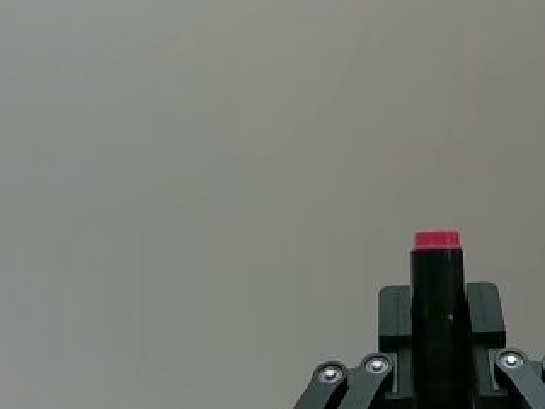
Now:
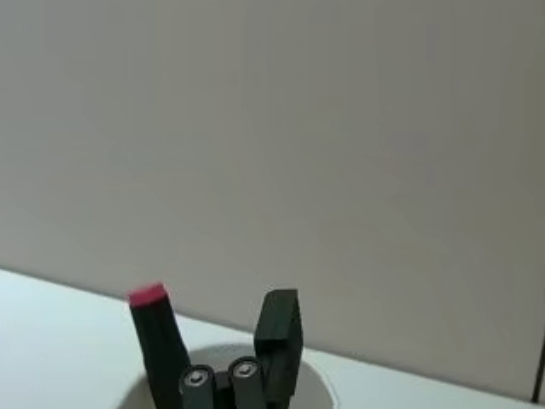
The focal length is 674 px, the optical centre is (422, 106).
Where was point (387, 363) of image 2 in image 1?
out of view
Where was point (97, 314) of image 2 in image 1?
out of view
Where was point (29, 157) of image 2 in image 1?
[96, 402]
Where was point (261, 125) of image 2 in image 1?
hidden
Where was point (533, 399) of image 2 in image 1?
out of view
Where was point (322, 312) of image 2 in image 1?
out of view
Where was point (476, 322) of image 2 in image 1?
out of view
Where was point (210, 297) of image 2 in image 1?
out of view
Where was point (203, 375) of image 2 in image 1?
on the gripper
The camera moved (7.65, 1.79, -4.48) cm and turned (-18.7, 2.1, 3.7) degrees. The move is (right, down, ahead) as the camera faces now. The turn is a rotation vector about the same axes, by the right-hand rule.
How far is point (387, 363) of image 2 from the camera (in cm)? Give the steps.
In image 1: out of view, so can't triangulate
Estimated depth ≈ 45.2 cm
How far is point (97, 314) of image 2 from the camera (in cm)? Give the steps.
In image 1: out of view, so can't triangulate
Estimated depth ≈ 48.2 cm
